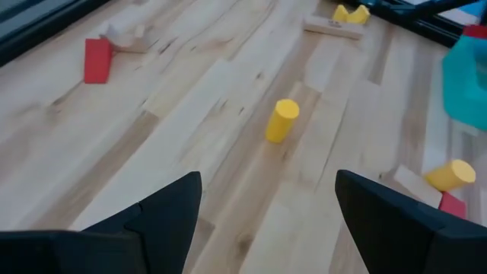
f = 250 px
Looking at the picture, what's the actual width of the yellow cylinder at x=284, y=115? Something like 2.8 centimetres.
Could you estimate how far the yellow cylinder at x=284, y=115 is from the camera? The depth is 29.1 centimetres.
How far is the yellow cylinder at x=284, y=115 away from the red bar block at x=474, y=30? About 42.1 centimetres apart.
